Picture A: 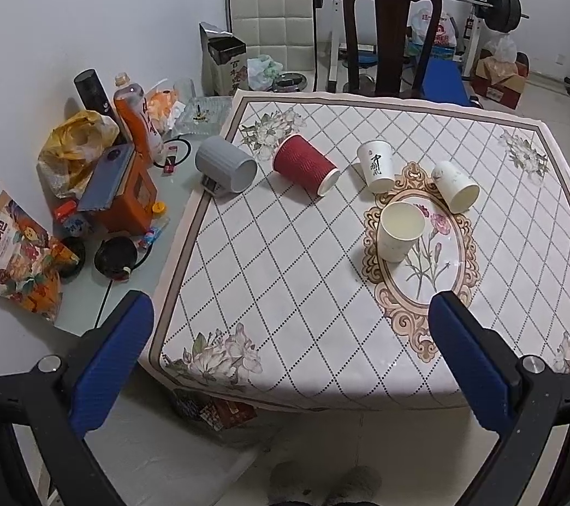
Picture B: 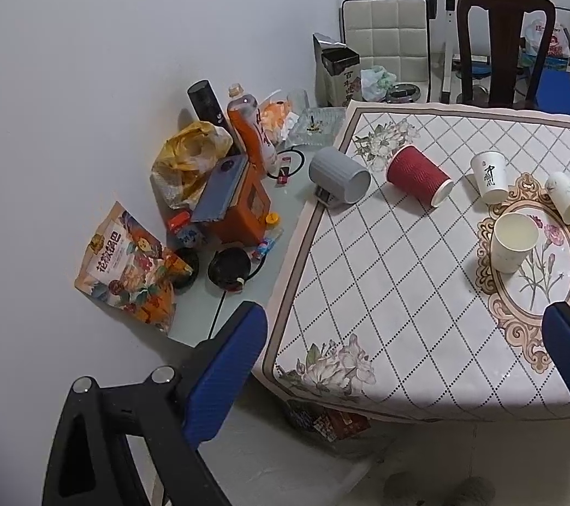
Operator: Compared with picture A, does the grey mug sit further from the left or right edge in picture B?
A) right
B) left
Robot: B
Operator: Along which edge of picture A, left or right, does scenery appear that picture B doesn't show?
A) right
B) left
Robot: A
